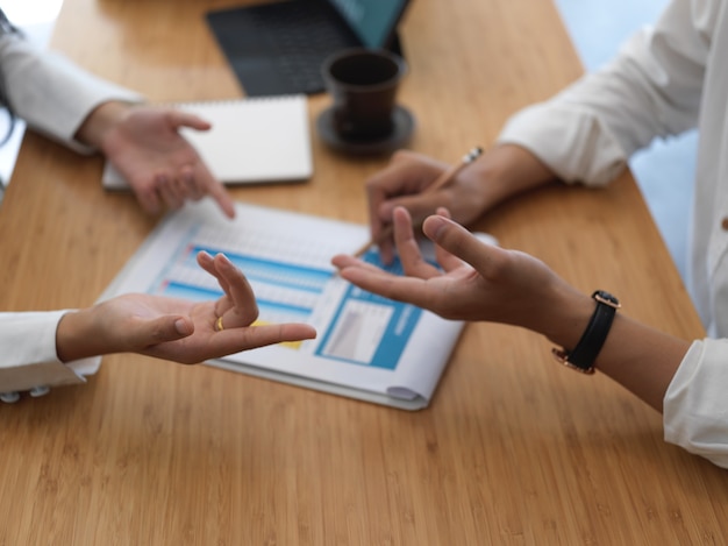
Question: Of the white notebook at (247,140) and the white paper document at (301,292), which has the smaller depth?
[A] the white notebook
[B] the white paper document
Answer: [B] the white paper document

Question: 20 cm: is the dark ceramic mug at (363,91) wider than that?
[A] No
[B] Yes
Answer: [A] No

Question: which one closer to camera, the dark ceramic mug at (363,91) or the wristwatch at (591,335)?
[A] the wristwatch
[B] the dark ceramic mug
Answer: [A] the wristwatch

